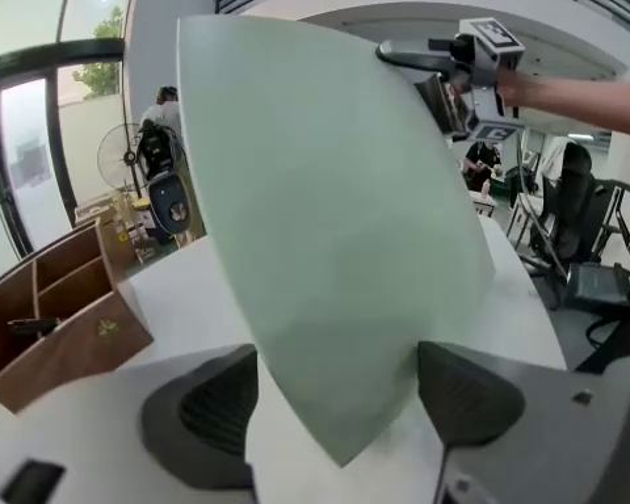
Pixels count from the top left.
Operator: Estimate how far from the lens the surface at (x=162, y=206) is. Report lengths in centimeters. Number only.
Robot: 131.7
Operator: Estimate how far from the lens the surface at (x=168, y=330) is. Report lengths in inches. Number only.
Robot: 7.6
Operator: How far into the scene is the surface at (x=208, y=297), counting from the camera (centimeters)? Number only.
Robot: 24.1
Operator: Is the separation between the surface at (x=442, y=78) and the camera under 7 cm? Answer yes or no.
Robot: no
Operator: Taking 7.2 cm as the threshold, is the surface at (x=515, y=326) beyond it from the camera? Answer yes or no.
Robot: yes
